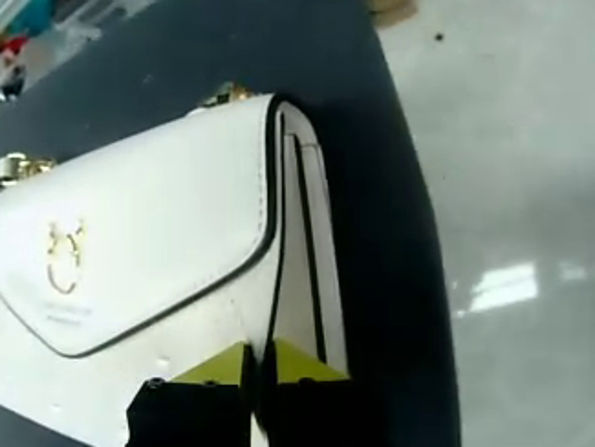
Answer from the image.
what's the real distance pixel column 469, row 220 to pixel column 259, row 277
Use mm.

approximately 855 mm

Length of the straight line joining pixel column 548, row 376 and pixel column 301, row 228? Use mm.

approximately 940 mm

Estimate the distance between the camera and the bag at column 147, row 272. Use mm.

approximately 130 mm

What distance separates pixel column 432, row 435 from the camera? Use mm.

approximately 129 mm

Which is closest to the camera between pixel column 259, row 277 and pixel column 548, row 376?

pixel column 259, row 277

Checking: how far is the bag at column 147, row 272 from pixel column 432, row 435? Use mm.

approximately 125 mm

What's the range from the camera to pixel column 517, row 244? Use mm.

approximately 809 mm

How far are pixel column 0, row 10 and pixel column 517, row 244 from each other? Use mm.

approximately 1215 mm

